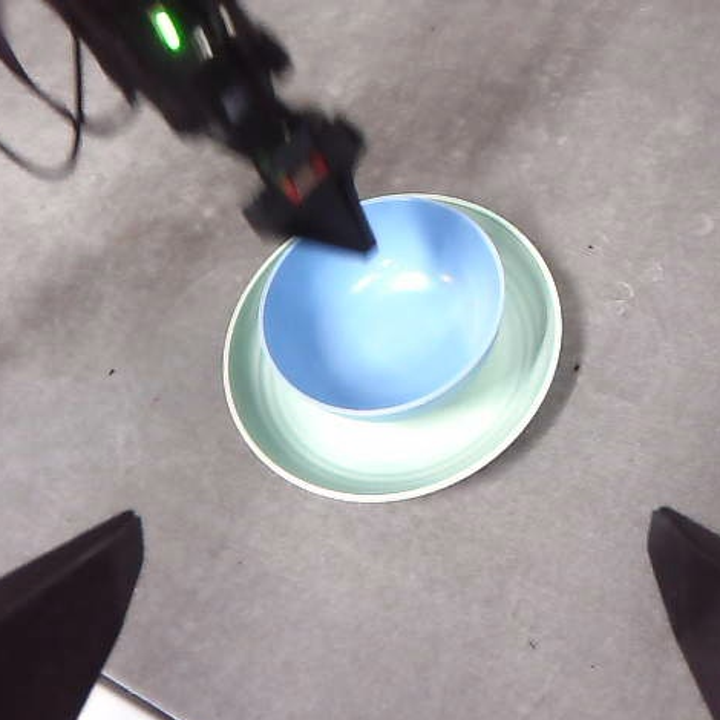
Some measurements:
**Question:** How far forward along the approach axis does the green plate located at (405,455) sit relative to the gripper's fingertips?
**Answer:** 0.241 meters.

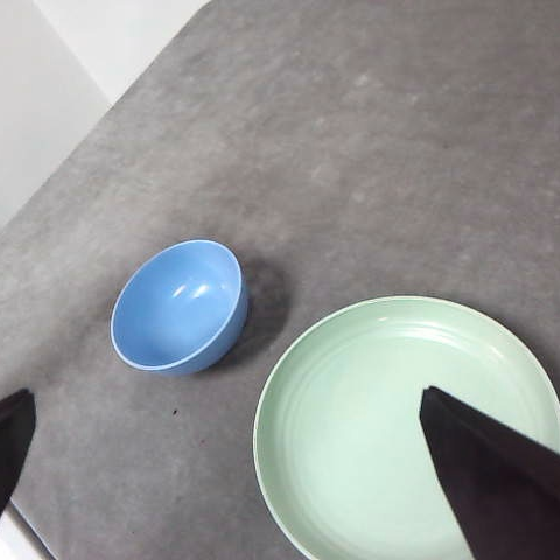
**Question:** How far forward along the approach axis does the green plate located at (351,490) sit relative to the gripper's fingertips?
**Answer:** 0.179 meters.

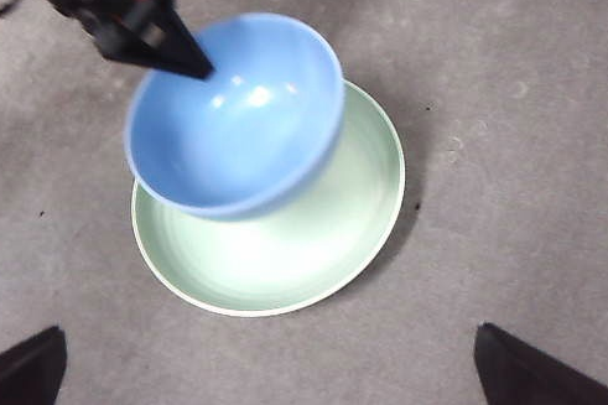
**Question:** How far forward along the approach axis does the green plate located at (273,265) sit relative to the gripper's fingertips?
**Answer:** 0.246 meters.

